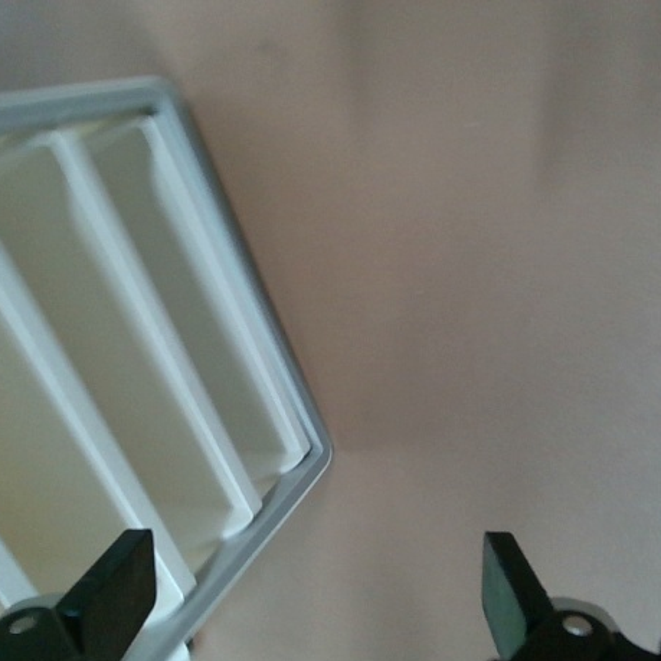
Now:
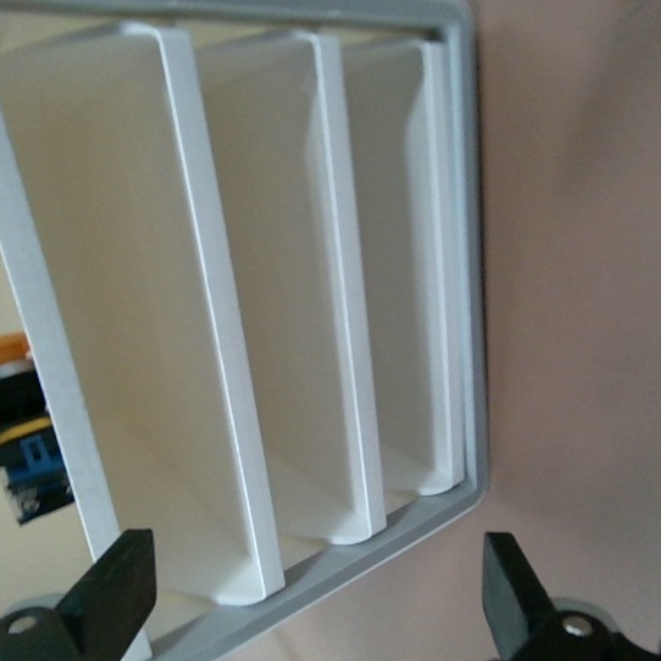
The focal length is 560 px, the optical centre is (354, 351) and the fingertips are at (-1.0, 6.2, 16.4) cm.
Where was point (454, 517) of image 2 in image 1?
[315, 479]
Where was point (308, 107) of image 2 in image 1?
[67, 189]
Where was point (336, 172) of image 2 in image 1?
[110, 232]
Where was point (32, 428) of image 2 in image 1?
out of view
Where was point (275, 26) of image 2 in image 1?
[17, 134]
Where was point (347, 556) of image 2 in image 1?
[241, 541]
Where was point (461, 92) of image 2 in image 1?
[189, 147]
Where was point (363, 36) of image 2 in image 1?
[93, 125]
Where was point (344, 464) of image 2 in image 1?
[210, 474]
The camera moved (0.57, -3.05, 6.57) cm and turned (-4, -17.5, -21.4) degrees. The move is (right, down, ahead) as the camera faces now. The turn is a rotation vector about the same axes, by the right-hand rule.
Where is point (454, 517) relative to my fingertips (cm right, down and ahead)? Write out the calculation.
Match in image 1: (315, 479)
Lens distortion: small
With the camera's turn undone = (315, 479) rotated by (4, 17.5, 21.4) degrees = (446, 449)
Shift in y = 449 − 517 = -68 px
Pixels from centre = 449 − 351 = 98 px
Depth = (focal length × move down − pixels from centre × move ahead) / shift = (560 × (-3.05) − 98 × 6.57) / (-68) = (-1708 − 643.86) / (-68) = -2351.86 / (-68) = 34.6 cm
Right of the camera = (x − centre x) × depth / focal length = (454 − 354) × 34.6 / 560 = 6.2 cm
Down from the camera = (y − centre y) × depth / focal length = (517 − 351) × 34.6 / 560 = 10.3 cm
Offset = (right, down, depth) − fingertips = (6.2, 10.3, 34.6) − (-1.0, 6.2, 16.4) = (7.2, 4.1, 18.2) cm
Between the fingers? no
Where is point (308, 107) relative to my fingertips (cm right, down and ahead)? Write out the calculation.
Match in image 1: (67, 189)
Lens distortion: small, but the parallax is too slight for a reliable depth
Depth by eye ≈ 25.0 cm
Right of the camera = (x − centre x) × depth / focal length = (308 − 354) × 25.0 / 560 = -2.1 cm
Down from the camera = (y − centre y) × depth / focal length = (107 − 351) × 25.0 / 560 = -10.9 cm
Offset = (right, down, depth) − fingertips = (-2.1, -10.9, 25.0) − (-1.0, 6.2, 16.4) = (-1.1, -17.1, 8.6) cm
Between the fingers? no
